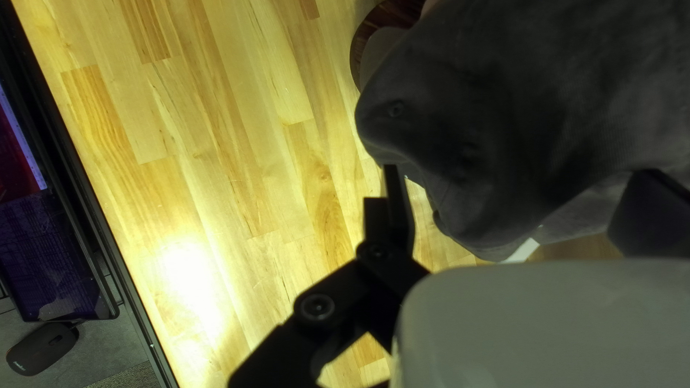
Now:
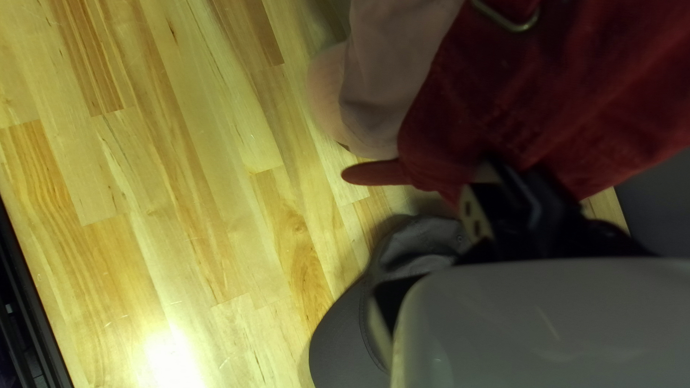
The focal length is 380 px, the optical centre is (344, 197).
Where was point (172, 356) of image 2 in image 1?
[215, 276]
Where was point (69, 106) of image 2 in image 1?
[122, 53]
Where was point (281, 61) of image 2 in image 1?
[317, 15]
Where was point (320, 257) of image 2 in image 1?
[341, 203]
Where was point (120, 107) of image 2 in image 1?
[167, 55]
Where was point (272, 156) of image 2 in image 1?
[304, 110]
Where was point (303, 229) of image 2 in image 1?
[328, 177]
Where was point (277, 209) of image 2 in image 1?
[306, 159]
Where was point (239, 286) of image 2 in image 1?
[270, 224]
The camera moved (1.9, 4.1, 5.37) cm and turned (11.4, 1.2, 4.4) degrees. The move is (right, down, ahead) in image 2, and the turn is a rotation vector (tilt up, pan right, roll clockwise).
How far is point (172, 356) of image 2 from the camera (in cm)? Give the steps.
Same point in image 1: (215, 276)
Lens distortion: small
With the camera's turn undone = (215, 276) rotated by (-11.4, -1.2, -4.4) degrees = (207, 371)
Parallax in x = 207 - 172 = 35 px
Pixels from centre = 207 - 344 = -137 px
Depth = (focal length * move right - pixels from centre * move ahead) / parallax = (380 * 1.9 - (-137) * 5.37) / 35 = (722 - (-735.69)) / 35 = 1457.69 / 35 = 41.6 cm
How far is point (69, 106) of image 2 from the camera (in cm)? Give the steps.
Same point in image 1: (122, 53)
Lens distortion: small
With the camera's turn undone = (122, 53) rotated by (-11.4, -1.2, -4.4) degrees = (115, 150)
Parallax in x = 115 - 69 = 46 px
Pixels from centre = 115 - 344 = -229 px
Depth = (focal length * move right - pixels from centre * move ahead) / parallax = (380 * 1.9 - (-229) * 5.37) / 46 = (722 - (-1229.73)) / 46 = 1951.73 / 46 = 42.4 cm
